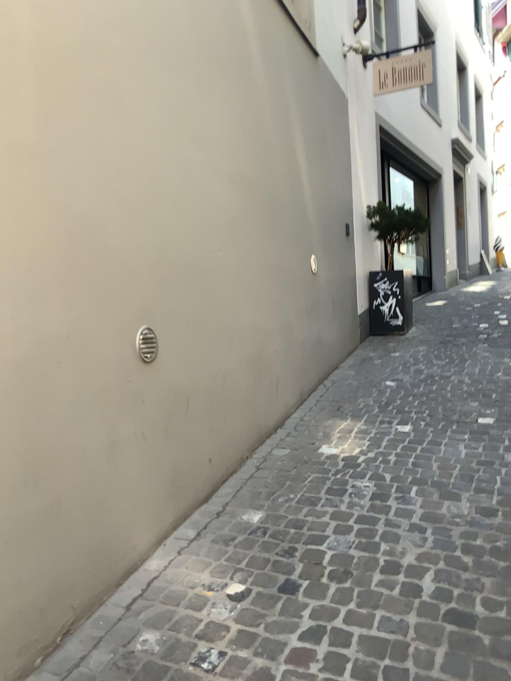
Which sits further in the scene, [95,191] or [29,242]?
[95,191]

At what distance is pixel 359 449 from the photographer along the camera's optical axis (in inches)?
126

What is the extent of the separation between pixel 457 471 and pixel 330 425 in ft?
3.32

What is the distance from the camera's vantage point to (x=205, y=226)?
2883mm

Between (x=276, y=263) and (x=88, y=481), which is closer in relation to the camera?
(x=88, y=481)

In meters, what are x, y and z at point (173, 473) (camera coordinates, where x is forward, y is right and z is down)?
(2.51, -0.37, 0.60)

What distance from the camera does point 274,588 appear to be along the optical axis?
79.4 inches

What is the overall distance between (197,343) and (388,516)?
118cm

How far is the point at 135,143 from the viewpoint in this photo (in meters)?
2.31

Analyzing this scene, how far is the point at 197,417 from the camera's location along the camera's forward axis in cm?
273

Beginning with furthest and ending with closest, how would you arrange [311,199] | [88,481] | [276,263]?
[311,199] > [276,263] > [88,481]

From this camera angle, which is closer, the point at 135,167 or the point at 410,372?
the point at 135,167

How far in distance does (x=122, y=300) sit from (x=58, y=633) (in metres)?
1.17

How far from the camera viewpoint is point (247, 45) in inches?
139

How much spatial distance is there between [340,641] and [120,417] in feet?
3.58

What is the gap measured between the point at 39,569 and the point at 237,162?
2380 mm

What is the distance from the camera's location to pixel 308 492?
9.02ft

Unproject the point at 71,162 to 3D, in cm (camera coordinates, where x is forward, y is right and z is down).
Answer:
(195, -64, -61)

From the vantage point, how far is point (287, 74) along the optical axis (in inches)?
169

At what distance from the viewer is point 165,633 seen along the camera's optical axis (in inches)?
72.0

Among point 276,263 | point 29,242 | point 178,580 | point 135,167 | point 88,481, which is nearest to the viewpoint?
point 29,242

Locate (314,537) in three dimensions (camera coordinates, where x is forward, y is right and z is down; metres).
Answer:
(2.32, 0.24, 0.82)

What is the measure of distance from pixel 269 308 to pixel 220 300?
29.2 inches
